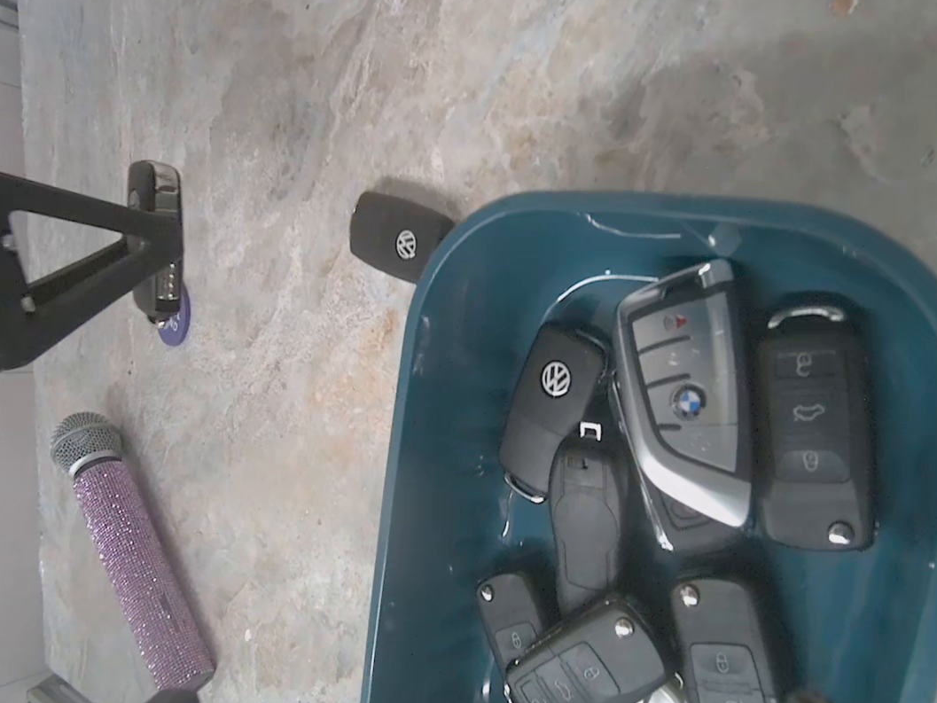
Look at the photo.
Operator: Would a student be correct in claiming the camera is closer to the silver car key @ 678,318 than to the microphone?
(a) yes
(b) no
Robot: a
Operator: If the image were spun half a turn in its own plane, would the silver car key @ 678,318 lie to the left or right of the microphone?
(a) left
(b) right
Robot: a
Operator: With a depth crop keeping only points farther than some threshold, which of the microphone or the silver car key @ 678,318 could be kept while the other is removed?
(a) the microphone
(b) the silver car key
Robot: a
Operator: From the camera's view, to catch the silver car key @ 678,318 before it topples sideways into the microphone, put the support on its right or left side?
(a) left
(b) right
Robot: a
